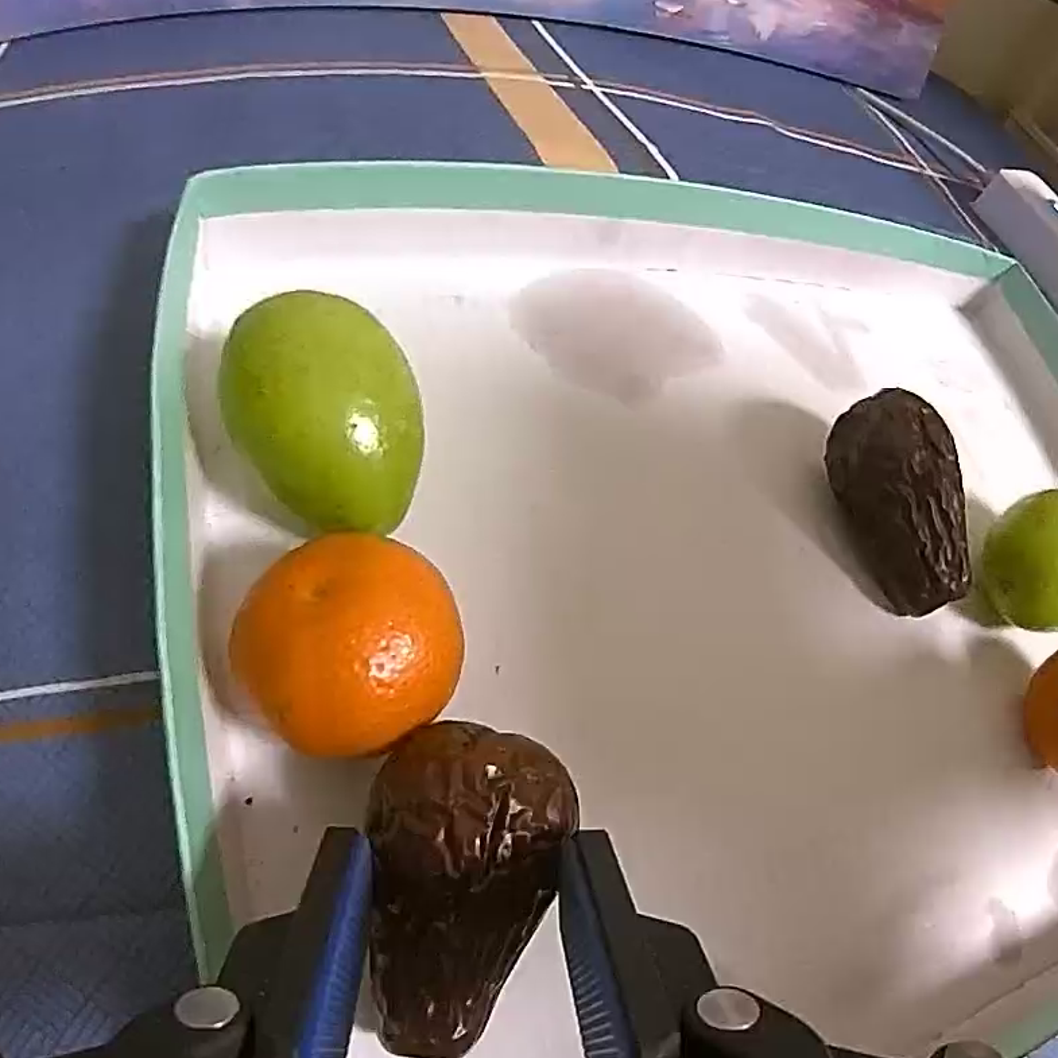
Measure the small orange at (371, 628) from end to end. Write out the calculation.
Physical span ≈ 3.7 cm
Edges: (255, 702), (445, 582)
Span in pixels = sqrt((445 - 255)^2 + (702 - 582)^2) = 225 px
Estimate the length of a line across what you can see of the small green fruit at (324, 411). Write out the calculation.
Physical span ≈ 3.9 cm
Edges: (220, 406), (422, 416)
Span in pixels = sqrt((422 - 220)^2 + (416 - 406)^2) = 202 px
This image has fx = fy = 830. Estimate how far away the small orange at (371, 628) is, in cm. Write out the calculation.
Distance = focal length * physical span / span in pixels = 830 * 3.7 / 225 = 13.6 cm
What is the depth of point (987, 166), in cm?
36.0
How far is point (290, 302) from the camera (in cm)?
15.1
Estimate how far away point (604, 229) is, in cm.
21.2
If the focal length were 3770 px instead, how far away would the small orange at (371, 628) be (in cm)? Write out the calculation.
Distance = focal length * physical span / span in pixels = 3770 * 3.7 / 225 = 62.0 cm
